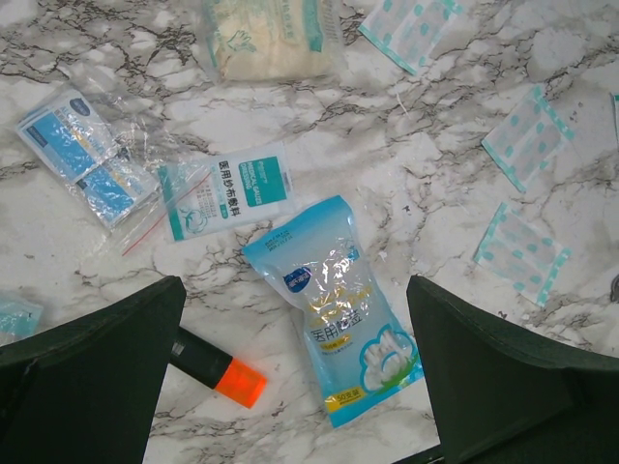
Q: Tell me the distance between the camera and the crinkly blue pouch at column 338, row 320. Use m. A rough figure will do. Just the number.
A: 0.29
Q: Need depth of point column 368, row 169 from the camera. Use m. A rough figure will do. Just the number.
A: 0.33
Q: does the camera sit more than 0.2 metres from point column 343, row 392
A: yes
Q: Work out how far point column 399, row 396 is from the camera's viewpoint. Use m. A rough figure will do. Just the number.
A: 0.33
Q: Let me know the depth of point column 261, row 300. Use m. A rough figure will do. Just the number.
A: 0.30
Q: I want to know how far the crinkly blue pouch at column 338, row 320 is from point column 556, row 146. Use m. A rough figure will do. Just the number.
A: 0.29
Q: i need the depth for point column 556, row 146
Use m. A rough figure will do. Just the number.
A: 0.37
